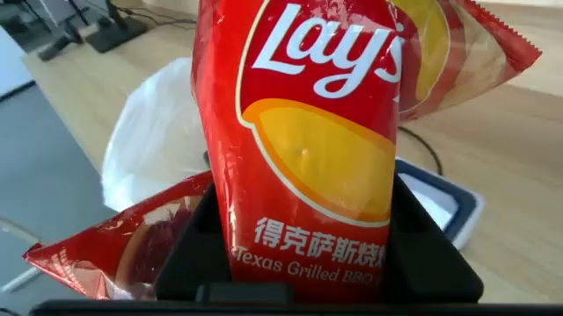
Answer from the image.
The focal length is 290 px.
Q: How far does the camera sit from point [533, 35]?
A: 0.345 meters.
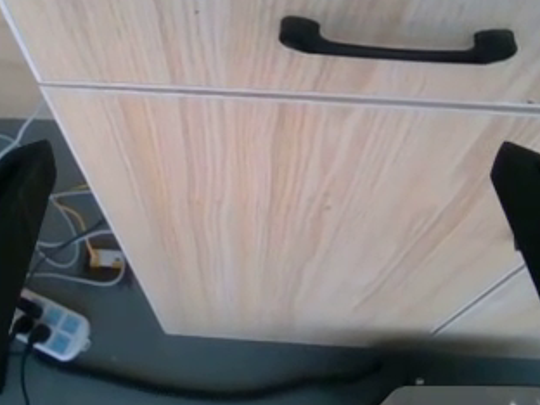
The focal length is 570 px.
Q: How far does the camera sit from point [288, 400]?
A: 0.968 meters.
